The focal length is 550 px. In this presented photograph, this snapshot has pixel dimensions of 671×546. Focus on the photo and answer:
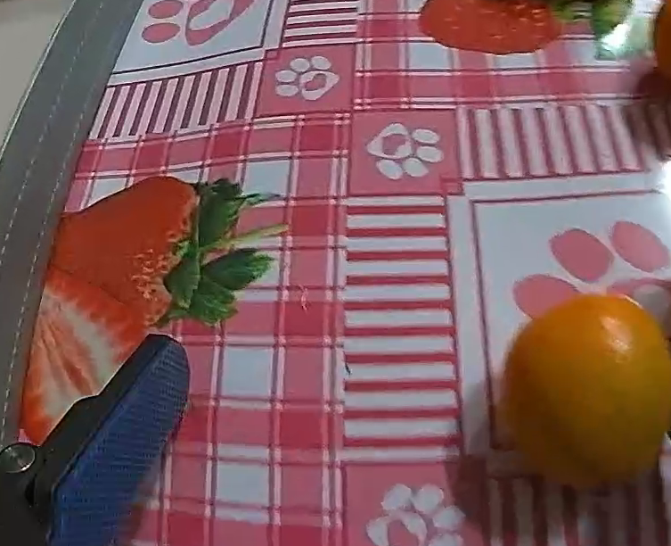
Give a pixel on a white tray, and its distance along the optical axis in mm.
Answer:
(12,146), 126 mm

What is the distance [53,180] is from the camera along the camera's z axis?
0.487ft

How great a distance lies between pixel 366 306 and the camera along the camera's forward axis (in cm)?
12.9

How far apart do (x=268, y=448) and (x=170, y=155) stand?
90 millimetres

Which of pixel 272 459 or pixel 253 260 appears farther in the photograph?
pixel 253 260

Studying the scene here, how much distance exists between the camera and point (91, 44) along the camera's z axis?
6.36 inches

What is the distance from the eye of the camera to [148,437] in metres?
0.101

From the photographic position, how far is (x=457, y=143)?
142 mm

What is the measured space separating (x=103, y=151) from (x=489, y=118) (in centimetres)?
12.1

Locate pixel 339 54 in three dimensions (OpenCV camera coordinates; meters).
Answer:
(0.000, -0.068, 0.162)

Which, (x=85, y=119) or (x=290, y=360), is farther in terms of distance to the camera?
(x=85, y=119)

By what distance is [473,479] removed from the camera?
0.108 meters

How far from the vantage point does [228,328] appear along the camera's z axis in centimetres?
13.3

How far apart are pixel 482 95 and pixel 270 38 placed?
0.245 ft

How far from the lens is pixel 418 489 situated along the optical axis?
110mm

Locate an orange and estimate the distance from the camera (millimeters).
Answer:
(589,387), 84 millimeters

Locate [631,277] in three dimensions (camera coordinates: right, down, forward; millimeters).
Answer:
(70, 3, 118)

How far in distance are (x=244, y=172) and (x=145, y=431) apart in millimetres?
78

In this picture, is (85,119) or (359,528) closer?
(359,528)
